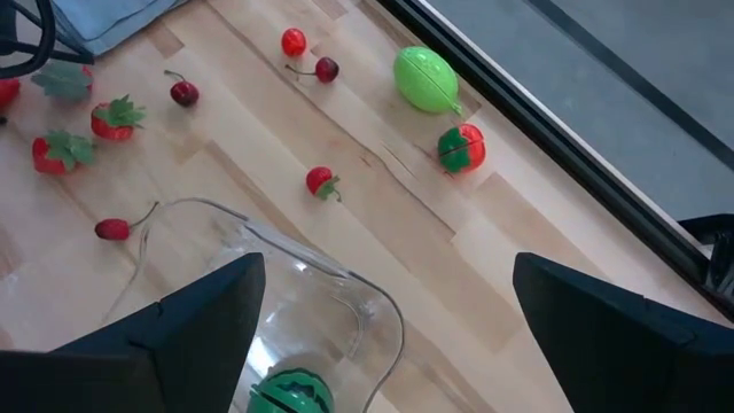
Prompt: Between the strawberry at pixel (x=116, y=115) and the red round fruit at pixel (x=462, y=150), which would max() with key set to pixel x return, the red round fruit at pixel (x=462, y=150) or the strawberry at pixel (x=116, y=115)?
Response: the red round fruit

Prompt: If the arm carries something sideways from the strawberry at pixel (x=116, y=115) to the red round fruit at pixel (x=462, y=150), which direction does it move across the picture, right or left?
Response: right

